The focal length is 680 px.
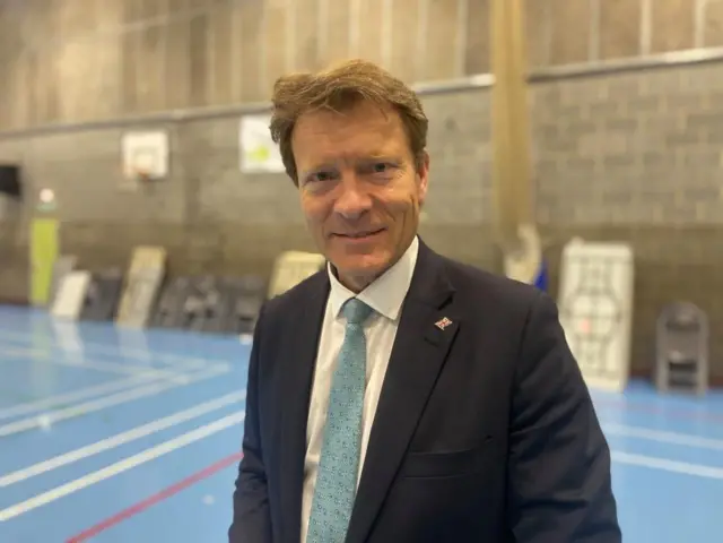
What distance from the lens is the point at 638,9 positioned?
5734mm

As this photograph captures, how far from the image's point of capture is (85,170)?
9.76m

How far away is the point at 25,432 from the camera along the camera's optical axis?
4371 mm

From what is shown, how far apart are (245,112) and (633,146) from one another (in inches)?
178

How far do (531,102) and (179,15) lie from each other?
4938 mm

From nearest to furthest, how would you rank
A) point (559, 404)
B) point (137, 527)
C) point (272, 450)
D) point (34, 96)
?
point (559, 404), point (272, 450), point (137, 527), point (34, 96)

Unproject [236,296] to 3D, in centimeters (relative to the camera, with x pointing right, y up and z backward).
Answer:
(-149, -30, -807)

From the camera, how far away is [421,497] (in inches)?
45.6

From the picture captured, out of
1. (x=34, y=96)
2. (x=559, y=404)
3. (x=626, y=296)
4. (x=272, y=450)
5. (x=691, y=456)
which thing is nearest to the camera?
(x=559, y=404)

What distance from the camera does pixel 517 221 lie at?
5.78 metres

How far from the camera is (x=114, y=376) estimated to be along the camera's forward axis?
19.2 feet

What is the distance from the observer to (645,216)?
5734 mm

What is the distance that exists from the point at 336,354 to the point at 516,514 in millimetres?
461

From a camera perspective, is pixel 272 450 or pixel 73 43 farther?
pixel 73 43

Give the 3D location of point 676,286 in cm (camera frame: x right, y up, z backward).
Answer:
(262, -13, -562)

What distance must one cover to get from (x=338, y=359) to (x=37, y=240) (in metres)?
10.2

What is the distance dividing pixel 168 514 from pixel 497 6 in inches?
161

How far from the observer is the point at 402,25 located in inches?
278

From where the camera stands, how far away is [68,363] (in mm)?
6340

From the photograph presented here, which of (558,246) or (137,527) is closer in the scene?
(137,527)

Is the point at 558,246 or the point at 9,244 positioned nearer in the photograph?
the point at 558,246

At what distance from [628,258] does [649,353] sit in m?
0.84

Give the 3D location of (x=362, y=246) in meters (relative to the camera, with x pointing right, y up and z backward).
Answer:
(0.00, 0.05, -1.28)
